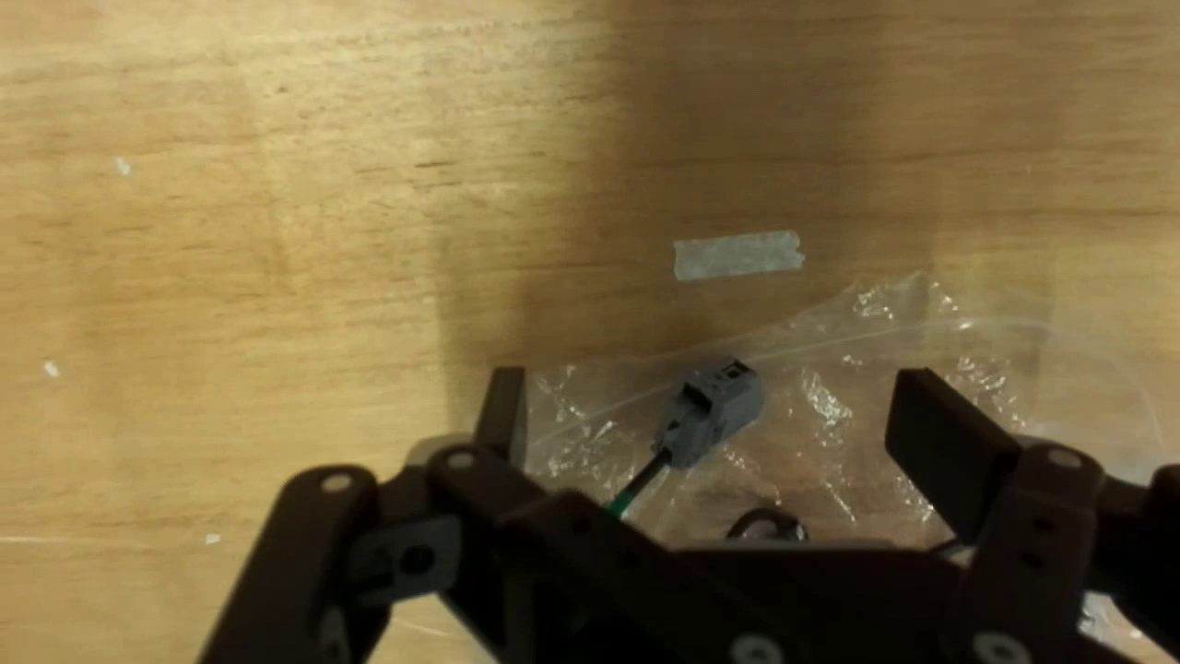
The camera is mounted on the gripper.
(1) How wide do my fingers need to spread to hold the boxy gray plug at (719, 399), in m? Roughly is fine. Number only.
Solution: 0.02
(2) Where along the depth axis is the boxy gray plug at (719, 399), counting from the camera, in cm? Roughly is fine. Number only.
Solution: 21
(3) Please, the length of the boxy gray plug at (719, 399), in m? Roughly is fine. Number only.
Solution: 0.04
